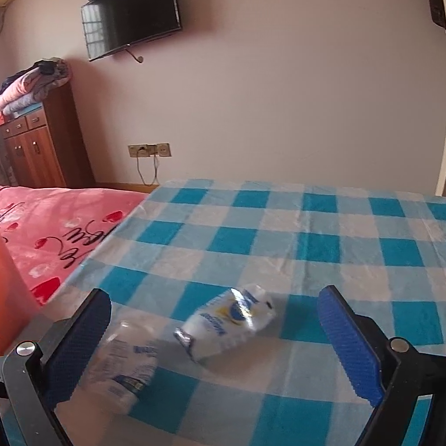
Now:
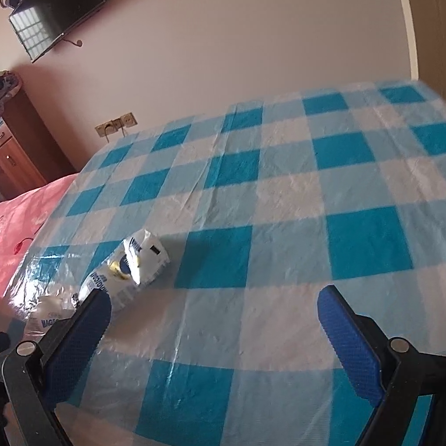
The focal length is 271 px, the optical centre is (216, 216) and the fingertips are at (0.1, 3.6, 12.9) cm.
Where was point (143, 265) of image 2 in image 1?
[257, 316]
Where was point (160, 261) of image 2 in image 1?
[270, 315]
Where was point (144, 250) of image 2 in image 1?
[261, 303]
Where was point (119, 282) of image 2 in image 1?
[234, 326]
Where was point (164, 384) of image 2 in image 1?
[276, 413]
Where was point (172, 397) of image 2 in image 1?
[283, 423]
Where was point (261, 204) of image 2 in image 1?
[346, 284]
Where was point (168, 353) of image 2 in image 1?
[279, 389]
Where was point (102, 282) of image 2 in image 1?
[220, 324]
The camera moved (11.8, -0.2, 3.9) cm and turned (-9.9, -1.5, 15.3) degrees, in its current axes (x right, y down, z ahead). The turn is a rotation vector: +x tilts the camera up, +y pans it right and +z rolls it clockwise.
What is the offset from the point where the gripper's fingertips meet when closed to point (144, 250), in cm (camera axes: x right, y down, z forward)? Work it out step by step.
Same point in image 1: (261, 303)
Lens distortion: small
Without the rotation = (261, 303) rotated by (9.9, 1.5, -15.3) degrees = (281, 239)
Disparity in x = 281 − 144 = 137 px
Pixels from centre = 281 − 216 = 65 px
Depth = (focal length × move right − pixels from centre × move ahead) ÷ disparity = (271 × 11.8 − 65 × 3.9) ÷ 137 = (3197.8 − 253.5) ÷ 137 = 2944.3 ÷ 137 = 21.5 cm
Right of the camera ≈ -5.9 cm
Down from the camera ≈ 2.7 cm
From the fingertips = (right, down, depth) − fingertips = (-5.9, 2.7, 21.5) − (0.1, 3.6, 12.9) = (-6.0, -0.9, 8.6) cm
Would closing now pinch that exact spot? no
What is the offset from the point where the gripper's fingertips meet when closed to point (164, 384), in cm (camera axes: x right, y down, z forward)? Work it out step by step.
Same point in image 1: (276, 413)
Lens distortion: too large to triangulate
Estimated depth ≈ 14.5 cm
Right of the camera ≈ -3.3 cm
Down from the camera ≈ 10.6 cm
From the fingertips = (right, down, depth) − fingertips = (-3.3, 10.6, 14.5) − (0.1, 3.6, 12.9) = (-3.4, 7.0, 1.6) cm
Would closing now pinch that exact spot? no
